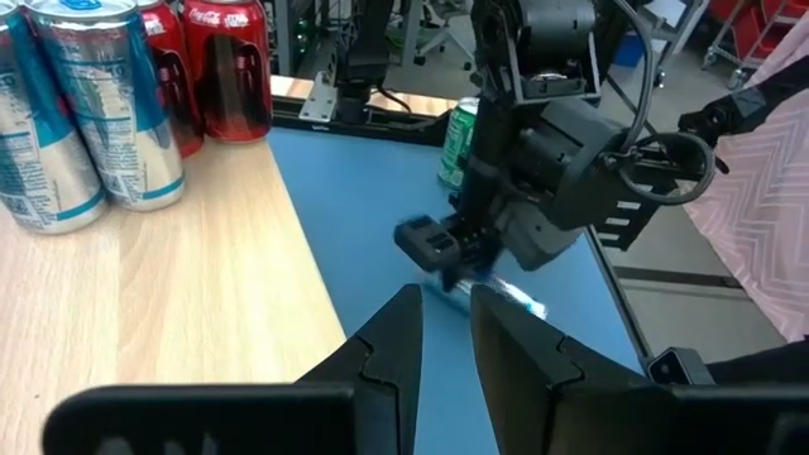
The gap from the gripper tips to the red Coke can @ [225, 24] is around 29 cm.
